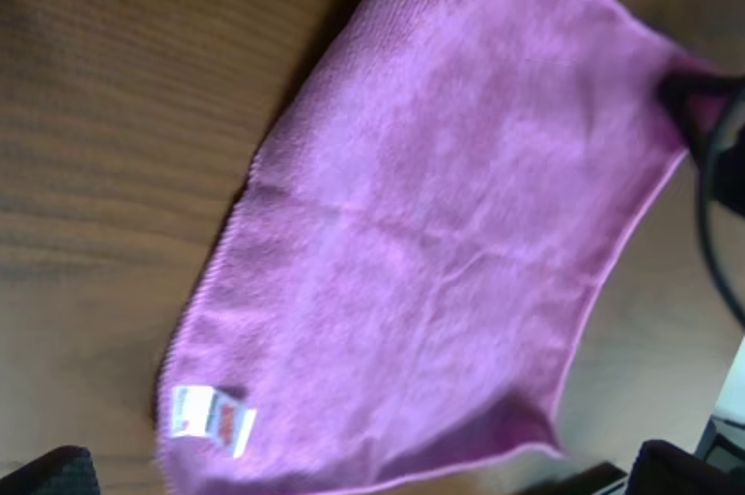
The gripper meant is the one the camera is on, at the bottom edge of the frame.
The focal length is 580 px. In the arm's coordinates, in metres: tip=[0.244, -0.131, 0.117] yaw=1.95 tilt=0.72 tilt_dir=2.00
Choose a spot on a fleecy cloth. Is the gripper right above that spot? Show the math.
Fleecy cloth: pixel (467, 157)
Where the gripper would land: (85, 245)
Error right in the picture ≈ 0.183 m
Error up in the picture ≈ 0.001 m
Picture right, in the arm's axes = (cos(yaw), sin(yaw)) = (cos(1.95), sin(1.95)) = (-0.370, 0.929)
Picture up, in the arm's axes = (-sin(yaw), cos(yaw)) = (-0.929, -0.370)
Move = error right × picture right + error up × picture up = 0.183 × (-0.370, 0.929) + 0.001 × (-0.929, -0.370) = (-0.069, 0.170) m
Target = tip + move = (0.244, -0.131) + (-0.069, 0.170) = (0.175, 0.039) m
Length of the move = √((-0.069)² + 0.170²) = 0.183 m
Lined up (within 0.02 m)? 0.183 ≥ 0.02, so no
